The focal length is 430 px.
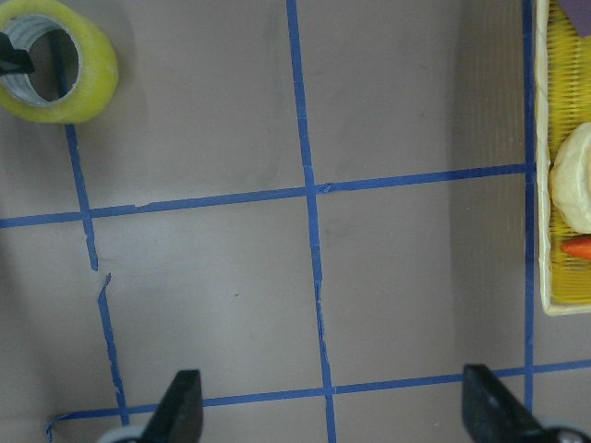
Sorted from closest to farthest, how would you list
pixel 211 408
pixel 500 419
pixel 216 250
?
pixel 500 419, pixel 216 250, pixel 211 408

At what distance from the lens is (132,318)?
1.614ft

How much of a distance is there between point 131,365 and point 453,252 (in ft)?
1.287

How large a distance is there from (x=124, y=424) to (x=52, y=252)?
0.223 m

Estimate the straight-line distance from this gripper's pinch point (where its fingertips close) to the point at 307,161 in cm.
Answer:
32.2

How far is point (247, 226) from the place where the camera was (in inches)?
18.53

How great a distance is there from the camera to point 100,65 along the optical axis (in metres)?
0.404

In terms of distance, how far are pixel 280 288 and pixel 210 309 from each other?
8.4 cm

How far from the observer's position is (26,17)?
0.395 metres

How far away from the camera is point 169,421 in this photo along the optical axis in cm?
11.3

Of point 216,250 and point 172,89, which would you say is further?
point 216,250

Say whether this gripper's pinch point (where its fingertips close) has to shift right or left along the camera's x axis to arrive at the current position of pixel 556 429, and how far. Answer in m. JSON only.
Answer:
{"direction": "right", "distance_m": 0.053}

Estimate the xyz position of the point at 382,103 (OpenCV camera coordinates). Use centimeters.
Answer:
(8.9, -12.3, 44.8)

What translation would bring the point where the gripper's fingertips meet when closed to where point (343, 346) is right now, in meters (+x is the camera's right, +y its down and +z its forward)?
(0.041, 0.087, 0.337)

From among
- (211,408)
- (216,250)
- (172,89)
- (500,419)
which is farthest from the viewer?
(211,408)

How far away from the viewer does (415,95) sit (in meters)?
0.447

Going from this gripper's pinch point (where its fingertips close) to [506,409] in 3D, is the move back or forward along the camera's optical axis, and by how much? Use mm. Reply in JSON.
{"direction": "back", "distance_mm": 44}

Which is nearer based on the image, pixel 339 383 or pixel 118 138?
pixel 118 138

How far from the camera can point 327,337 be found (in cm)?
49.5

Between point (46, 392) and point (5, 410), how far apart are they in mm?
61

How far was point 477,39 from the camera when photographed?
0.438m

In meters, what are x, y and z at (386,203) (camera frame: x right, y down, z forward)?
(0.097, -0.020, 0.467)

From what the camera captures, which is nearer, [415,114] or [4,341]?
[415,114]

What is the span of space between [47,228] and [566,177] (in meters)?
0.543

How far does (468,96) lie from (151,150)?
1.108 feet

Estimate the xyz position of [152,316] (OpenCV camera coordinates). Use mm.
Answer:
(-165, 108, 491)

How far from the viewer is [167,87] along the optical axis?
1.458 ft
